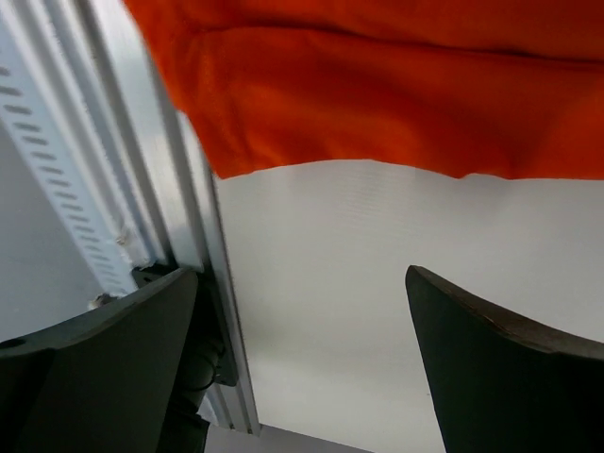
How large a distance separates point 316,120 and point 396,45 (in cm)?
4.0

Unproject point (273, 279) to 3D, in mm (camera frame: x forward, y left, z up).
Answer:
(272, 22, -35)

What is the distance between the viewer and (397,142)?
15.3 cm

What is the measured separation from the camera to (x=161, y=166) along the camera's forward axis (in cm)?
21.4

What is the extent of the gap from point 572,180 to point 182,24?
0.578ft

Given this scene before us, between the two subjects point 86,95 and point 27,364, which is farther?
point 86,95

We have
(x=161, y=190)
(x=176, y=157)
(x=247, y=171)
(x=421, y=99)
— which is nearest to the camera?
(x=421, y=99)

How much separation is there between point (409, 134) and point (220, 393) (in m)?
0.424

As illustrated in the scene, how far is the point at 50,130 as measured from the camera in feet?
0.690

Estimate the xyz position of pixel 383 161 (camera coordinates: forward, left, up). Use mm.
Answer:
(168, -37, 32)

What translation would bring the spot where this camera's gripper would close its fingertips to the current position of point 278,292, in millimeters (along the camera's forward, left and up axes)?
(132, 17, -28)

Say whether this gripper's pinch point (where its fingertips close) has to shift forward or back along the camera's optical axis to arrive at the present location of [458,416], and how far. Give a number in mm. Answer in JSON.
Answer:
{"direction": "back", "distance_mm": 47}

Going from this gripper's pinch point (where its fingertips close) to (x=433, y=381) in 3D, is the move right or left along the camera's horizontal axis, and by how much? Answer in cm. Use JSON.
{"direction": "right", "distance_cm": 4.5}

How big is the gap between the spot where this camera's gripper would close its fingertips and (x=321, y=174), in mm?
67

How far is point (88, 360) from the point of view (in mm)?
77

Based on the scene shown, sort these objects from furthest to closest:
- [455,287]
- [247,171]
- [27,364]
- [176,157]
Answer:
[176,157], [247,171], [455,287], [27,364]

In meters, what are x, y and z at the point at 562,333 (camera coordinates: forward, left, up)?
(0.082, -0.058, -0.023)

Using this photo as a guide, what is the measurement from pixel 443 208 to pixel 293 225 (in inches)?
3.40

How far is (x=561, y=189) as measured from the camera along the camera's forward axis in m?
0.169

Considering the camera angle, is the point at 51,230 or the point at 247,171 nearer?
the point at 247,171

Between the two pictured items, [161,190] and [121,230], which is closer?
[161,190]

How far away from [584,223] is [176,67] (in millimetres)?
197

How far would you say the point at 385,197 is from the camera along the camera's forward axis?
0.641 ft

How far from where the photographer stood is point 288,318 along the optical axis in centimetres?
30.5

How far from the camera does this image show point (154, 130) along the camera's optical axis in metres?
0.197

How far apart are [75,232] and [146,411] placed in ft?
0.722

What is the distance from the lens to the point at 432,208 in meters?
0.193
